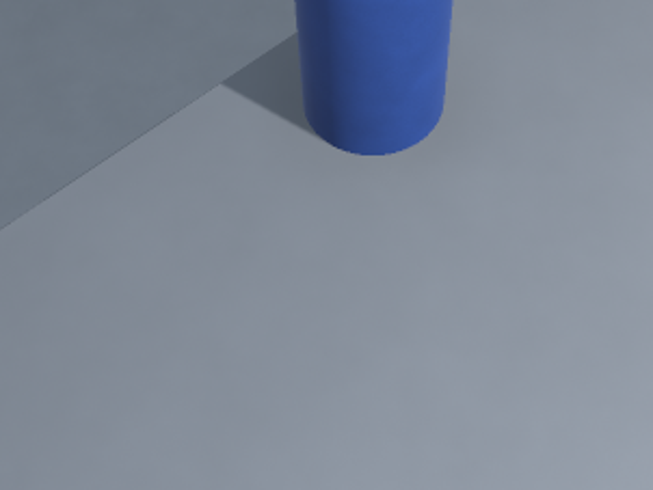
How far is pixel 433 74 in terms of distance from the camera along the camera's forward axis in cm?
55.8

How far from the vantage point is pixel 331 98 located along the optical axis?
1.842 feet

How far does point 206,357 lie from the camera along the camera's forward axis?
1.754 ft

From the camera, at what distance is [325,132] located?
1.937 ft

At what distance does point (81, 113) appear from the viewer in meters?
1.709

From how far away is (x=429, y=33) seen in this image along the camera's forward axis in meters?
0.528

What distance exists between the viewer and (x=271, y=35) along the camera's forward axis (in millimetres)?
1775

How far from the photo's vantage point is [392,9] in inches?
19.77

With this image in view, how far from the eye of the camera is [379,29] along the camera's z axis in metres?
0.511
